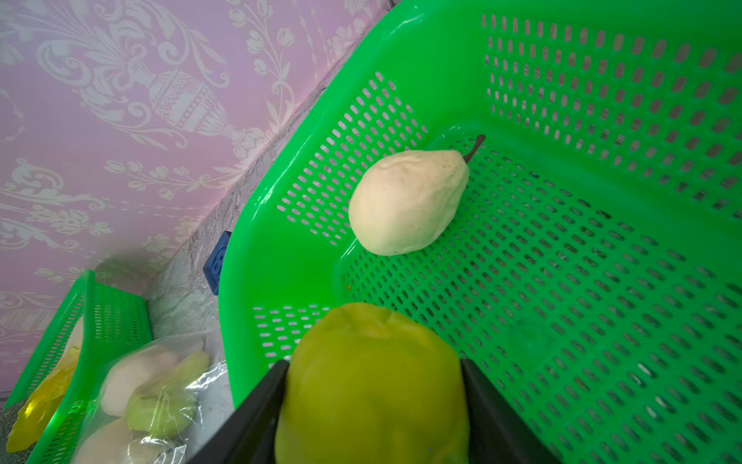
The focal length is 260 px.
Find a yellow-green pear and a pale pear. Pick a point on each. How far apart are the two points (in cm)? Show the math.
Yellow-green pear: at (361, 341), depth: about 8.0 cm
Pale pear: at (405, 201), depth: about 16.3 cm
Offset in the image plane: about 5.4 cm
Depth offset = 16.3 - 8.0 = 8.3 cm
Straight-line distance = sqrt(offset in the image plane^2 + depth offset^2) = sqrt(5.4^2 + 8.3^2) = 9.9 cm
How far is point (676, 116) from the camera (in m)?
0.114
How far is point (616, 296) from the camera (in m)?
0.144
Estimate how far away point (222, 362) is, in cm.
33.6
